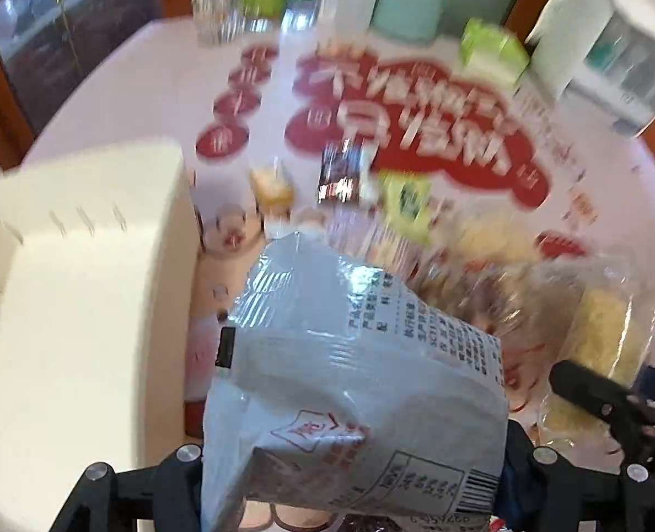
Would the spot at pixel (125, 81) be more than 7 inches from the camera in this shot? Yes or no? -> Yes
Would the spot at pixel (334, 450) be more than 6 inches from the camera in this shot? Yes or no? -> No
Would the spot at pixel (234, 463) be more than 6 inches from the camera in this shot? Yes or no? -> No
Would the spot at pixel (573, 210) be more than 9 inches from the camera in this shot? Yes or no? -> Yes
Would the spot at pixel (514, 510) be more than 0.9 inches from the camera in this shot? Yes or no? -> Yes
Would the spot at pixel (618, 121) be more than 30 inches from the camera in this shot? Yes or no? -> No
